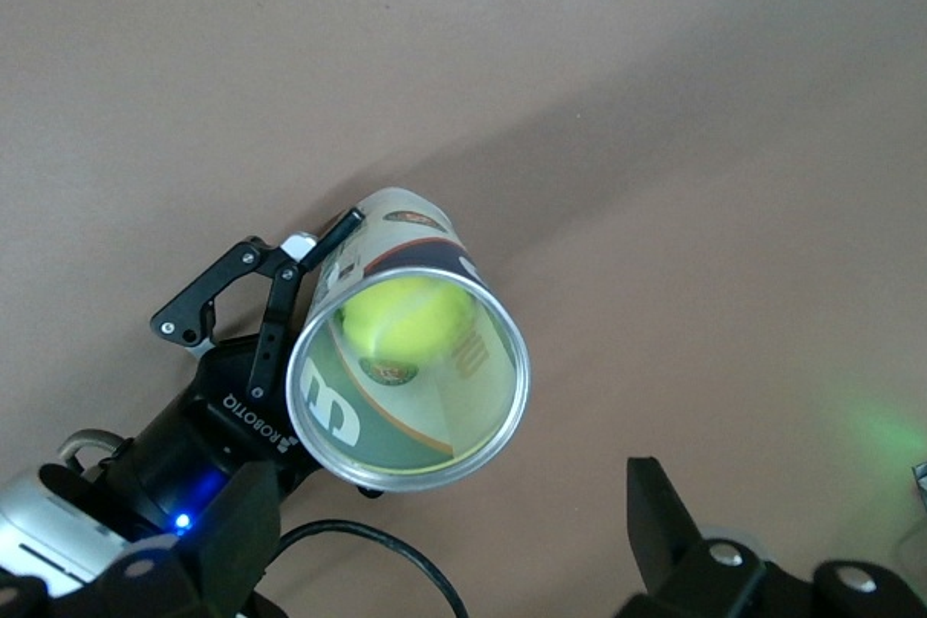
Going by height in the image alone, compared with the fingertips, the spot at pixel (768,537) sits lower.
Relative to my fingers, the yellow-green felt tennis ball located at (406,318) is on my left.
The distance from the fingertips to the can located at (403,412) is 78 mm.
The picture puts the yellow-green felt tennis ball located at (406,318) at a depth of 249 mm.
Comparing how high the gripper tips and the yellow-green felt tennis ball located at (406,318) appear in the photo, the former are lower.
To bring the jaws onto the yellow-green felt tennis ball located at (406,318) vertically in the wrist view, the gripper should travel 22 mm up.
